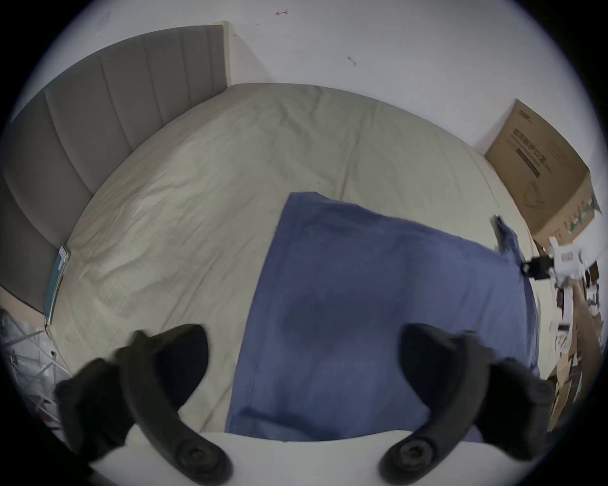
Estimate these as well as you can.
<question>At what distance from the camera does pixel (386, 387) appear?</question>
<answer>about 0.132 meters</answer>
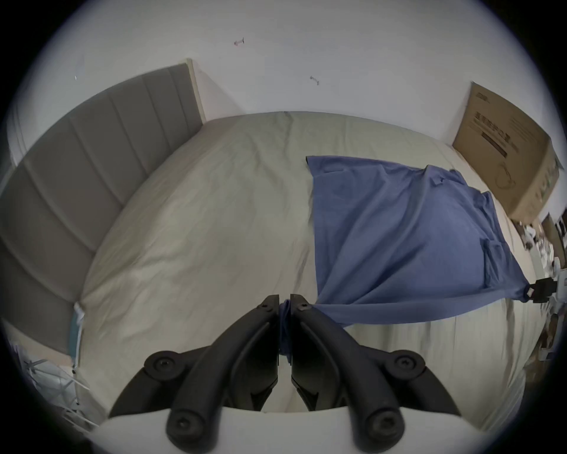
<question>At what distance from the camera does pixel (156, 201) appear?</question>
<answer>about 0.340 meters</answer>
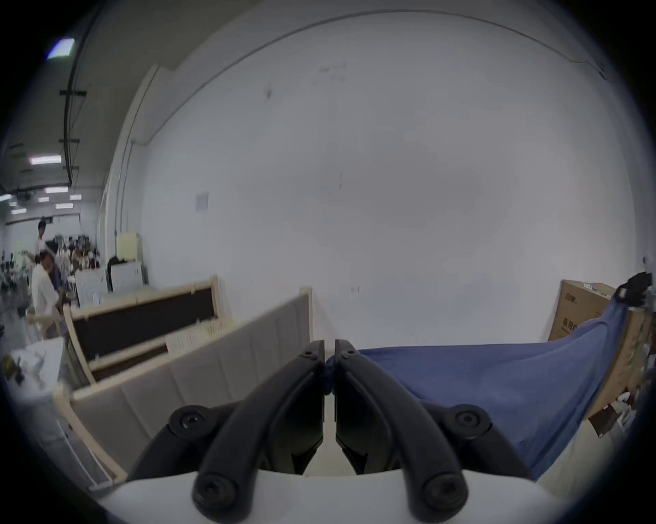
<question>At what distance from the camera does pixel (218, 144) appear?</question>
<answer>about 1.341 meters</answer>
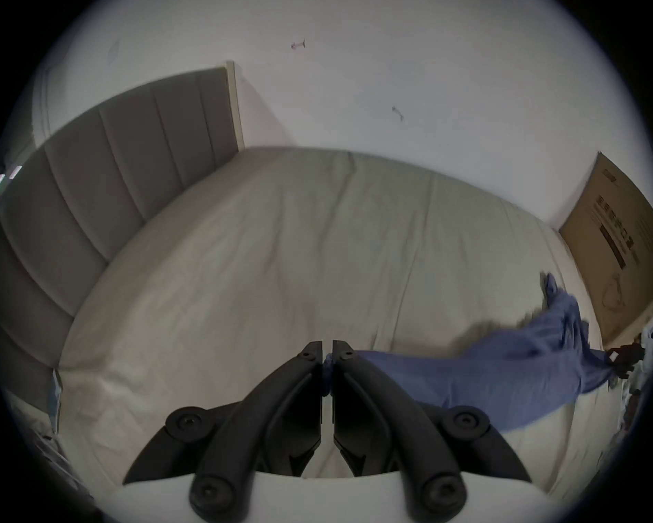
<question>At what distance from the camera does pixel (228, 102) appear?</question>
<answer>about 0.486 meters</answer>
